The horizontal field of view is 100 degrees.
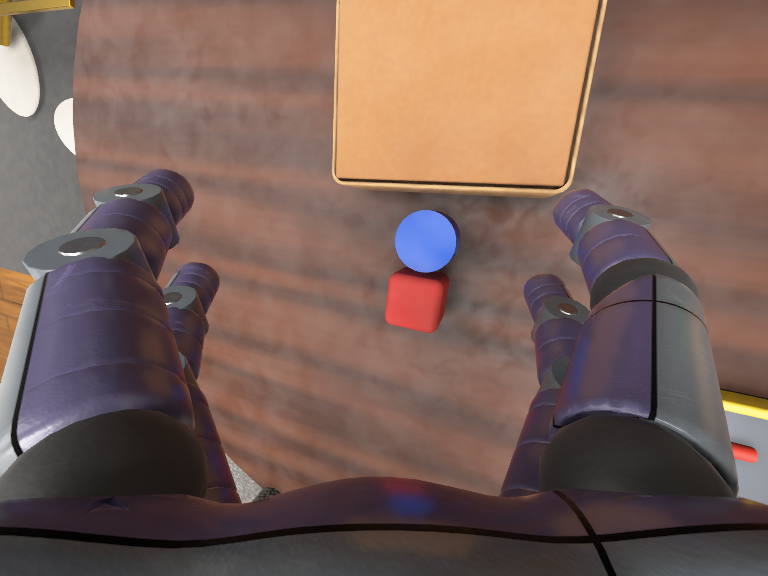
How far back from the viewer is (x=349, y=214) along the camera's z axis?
13.19 inches

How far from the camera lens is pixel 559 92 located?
203 millimetres

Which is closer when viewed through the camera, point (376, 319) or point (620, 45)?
point (620, 45)

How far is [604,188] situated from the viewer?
259 mm

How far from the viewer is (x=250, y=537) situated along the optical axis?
2.9 cm

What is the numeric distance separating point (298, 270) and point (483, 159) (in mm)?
233

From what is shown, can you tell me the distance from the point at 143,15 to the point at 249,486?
3.125ft

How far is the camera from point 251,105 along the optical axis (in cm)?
34.6

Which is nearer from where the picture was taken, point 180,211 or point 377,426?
point 180,211

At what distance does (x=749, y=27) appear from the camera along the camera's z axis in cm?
21.5

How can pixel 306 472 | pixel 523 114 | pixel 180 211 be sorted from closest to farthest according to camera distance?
pixel 180 211
pixel 523 114
pixel 306 472

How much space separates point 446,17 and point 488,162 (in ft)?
0.323

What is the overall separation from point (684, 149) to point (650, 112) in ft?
0.122

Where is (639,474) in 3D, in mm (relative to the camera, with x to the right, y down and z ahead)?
(31, 23, 39)

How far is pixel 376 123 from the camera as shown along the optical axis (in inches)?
9.62

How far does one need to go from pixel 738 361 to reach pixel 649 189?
15.5 cm

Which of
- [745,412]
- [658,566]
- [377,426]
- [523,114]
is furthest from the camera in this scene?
[377,426]

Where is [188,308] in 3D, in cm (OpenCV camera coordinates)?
(-7.9, 0.8, 13.0)

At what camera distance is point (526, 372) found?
0.310 metres

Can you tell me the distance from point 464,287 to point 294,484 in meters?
0.367

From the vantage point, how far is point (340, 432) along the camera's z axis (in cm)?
40.0

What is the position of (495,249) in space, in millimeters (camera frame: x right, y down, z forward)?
(103, -35, 295)

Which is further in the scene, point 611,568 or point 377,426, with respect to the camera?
point 377,426
